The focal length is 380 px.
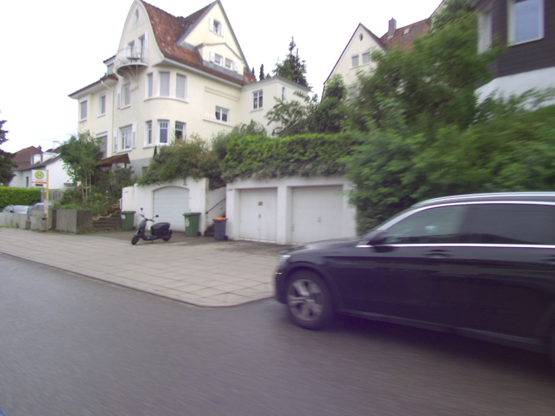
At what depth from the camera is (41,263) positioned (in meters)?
10.2

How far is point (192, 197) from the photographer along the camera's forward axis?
17925 millimetres

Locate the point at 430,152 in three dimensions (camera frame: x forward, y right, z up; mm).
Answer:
(7379, 2971, 1059)

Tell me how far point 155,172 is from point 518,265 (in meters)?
18.2

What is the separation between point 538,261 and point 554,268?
4.6 inches

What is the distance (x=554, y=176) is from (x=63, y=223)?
21683mm

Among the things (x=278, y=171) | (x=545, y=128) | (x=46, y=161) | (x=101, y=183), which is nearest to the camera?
(x=545, y=128)

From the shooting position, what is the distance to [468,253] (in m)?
3.54

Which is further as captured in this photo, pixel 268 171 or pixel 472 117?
pixel 268 171

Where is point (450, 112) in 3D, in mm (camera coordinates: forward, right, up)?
(10218, 4653, 2506)

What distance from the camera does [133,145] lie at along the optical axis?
25843 millimetres

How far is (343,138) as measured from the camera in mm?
12526

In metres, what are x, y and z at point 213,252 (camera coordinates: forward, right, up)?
(11.62, -1.95, -1.32)

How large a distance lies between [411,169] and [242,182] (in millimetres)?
8886

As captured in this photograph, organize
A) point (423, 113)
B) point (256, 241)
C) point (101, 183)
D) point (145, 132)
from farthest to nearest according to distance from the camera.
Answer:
1. point (145, 132)
2. point (101, 183)
3. point (256, 241)
4. point (423, 113)

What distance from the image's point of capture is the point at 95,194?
22575 mm

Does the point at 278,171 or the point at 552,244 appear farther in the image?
the point at 278,171

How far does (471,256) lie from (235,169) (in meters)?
12.8

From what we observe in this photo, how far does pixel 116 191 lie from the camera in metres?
22.4

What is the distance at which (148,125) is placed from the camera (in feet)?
83.0

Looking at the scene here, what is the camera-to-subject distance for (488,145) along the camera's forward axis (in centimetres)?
768

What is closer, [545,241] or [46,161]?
[545,241]

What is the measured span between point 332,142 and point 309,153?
2.85 ft
